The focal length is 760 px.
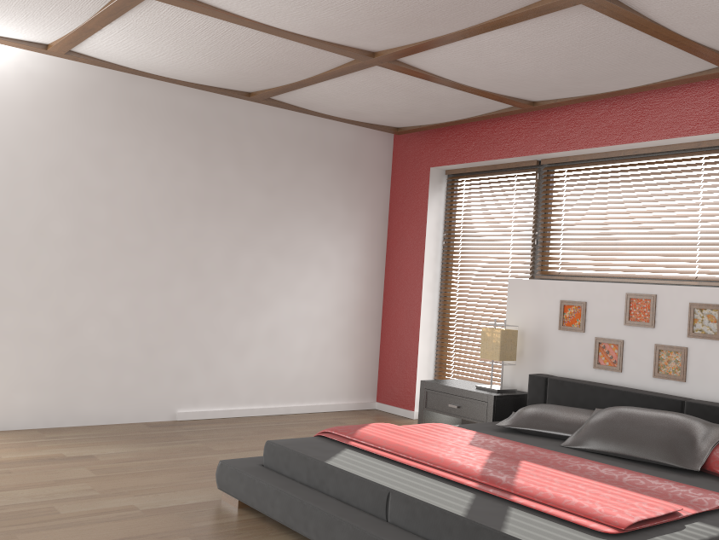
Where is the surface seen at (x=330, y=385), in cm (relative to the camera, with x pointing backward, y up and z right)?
(-637, -97, -25)

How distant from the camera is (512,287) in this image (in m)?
5.44

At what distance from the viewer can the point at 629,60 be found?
13.0 feet

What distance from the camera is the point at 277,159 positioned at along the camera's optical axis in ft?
19.7

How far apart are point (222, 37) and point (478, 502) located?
2.69m

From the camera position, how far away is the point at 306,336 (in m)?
6.21

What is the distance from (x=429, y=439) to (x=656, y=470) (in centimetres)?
106

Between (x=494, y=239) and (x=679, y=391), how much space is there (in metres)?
1.99

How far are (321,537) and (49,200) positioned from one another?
3.11m

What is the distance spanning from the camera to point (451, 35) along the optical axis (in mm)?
3816

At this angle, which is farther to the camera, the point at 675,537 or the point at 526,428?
the point at 526,428

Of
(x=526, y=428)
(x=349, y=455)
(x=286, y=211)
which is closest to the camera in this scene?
(x=349, y=455)

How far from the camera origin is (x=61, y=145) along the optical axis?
16.3ft

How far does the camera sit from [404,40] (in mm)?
3949

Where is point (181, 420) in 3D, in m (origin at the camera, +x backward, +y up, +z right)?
(-5.52, -1.10, -1.30)

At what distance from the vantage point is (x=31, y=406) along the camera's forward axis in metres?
4.88

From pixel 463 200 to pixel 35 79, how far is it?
11.1ft

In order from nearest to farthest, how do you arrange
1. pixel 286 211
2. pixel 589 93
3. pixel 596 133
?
pixel 589 93 < pixel 596 133 < pixel 286 211

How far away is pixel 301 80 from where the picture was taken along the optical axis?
485cm

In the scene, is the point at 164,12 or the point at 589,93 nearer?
the point at 164,12

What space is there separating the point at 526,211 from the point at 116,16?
3.26 metres

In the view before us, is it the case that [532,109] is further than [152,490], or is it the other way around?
[532,109]

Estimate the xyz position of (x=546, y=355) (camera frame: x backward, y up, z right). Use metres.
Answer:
(-5.17, -0.58, 1.27)
